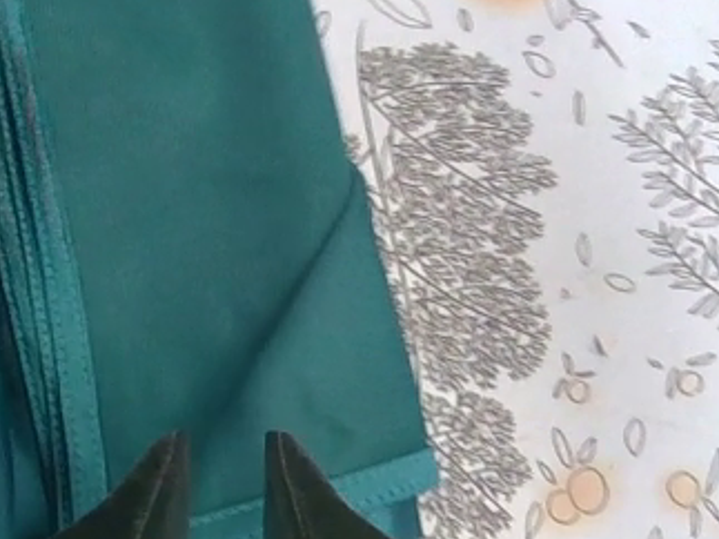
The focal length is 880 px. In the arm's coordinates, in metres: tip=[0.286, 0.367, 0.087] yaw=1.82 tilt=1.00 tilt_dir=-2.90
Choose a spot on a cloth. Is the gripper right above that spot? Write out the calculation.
Cloth: at (150, 192)
Going straight down, the gripper lands at: (225, 454)
Offset right in the image ≈ -0.019 m
Offset up in the image ≈ 0.065 m
Image right, in the arm's axes = (cos(yaw), sin(yaw)) = (cos(1.82), sin(1.82)) = (-0.247, 0.969)
Image up, in the arm's axes = (-sin(yaw), cos(yaw)) = (-0.969, -0.247)
Move = offset right × image right + offset up × image up = -0.019 × (-0.247, 0.969) + 0.065 × (-0.969, -0.247) = (-0.058, -0.034) m
Goal = tip + move = (0.286, 0.367) + (-0.058, -0.034) = (0.228, 0.333) m
Distance to move = √((-0.058)² + (-0.034)²) = 0.067 m
Lined up (within 0.02 m)? 0.067 ≥ 0.02, so no
